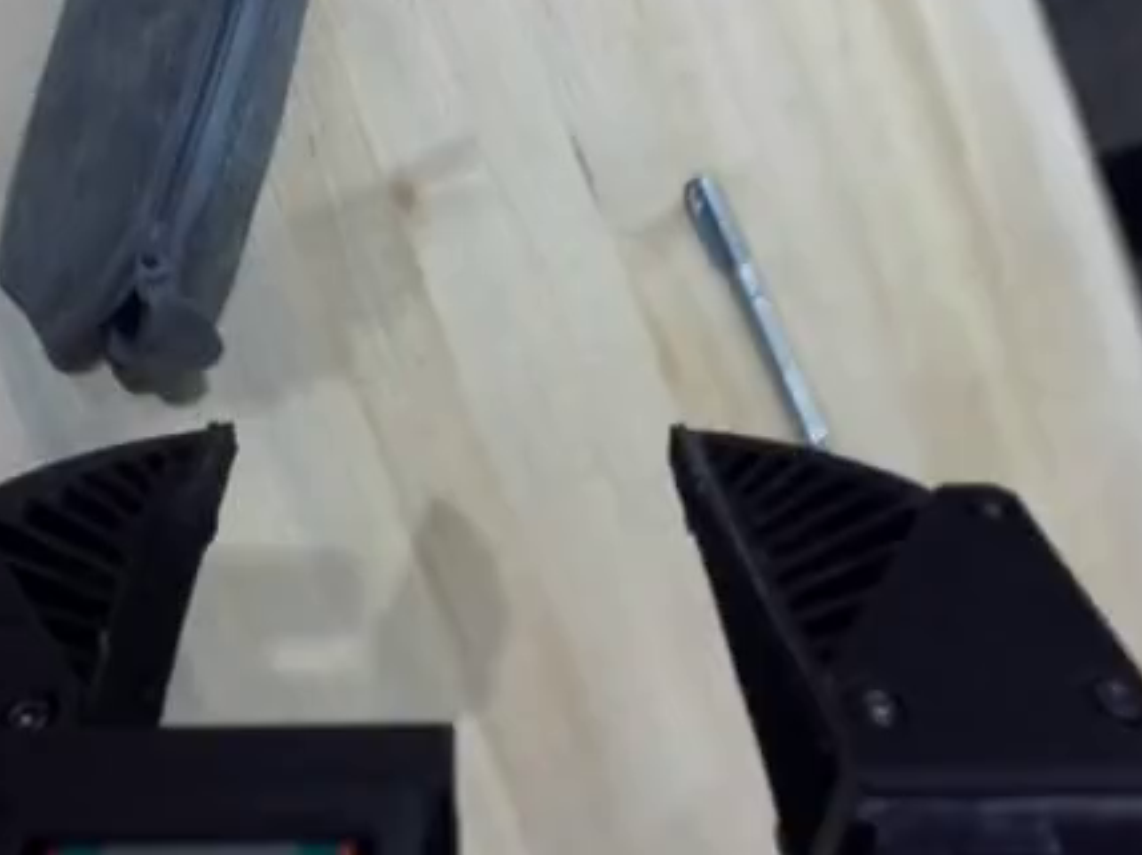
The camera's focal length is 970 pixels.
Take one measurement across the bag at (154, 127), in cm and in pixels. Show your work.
True span ≈ 8.1 cm
Edge pixels: (36, 96), (270, 159)
Apparent span = √((270 − 36)² + (159 − 96)²) = 242 px
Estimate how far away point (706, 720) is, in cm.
42.9
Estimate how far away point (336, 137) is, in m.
0.391
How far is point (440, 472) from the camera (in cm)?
39.3
